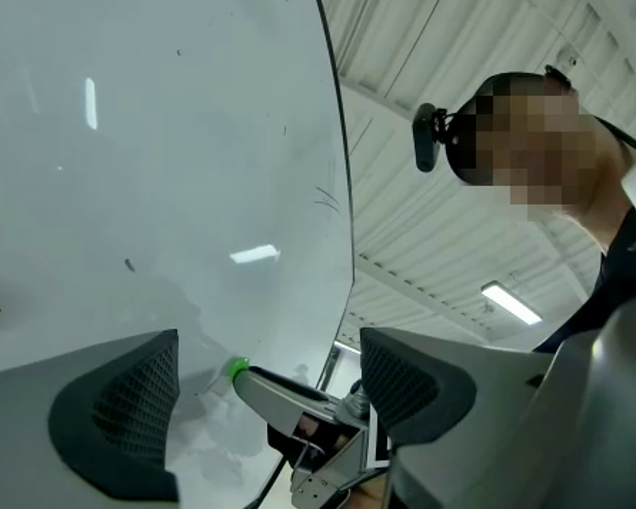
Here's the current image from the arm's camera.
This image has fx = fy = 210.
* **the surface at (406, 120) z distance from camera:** 1.2 meters.
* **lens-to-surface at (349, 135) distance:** 1.6 meters.
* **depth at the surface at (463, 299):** 2.8 meters.
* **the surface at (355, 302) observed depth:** 3.8 meters.
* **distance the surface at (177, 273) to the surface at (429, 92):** 1.7 meters.
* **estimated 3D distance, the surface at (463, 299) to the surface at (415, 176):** 2.1 meters.
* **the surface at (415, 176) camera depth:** 1.7 meters.
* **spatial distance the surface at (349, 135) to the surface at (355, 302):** 2.8 meters.
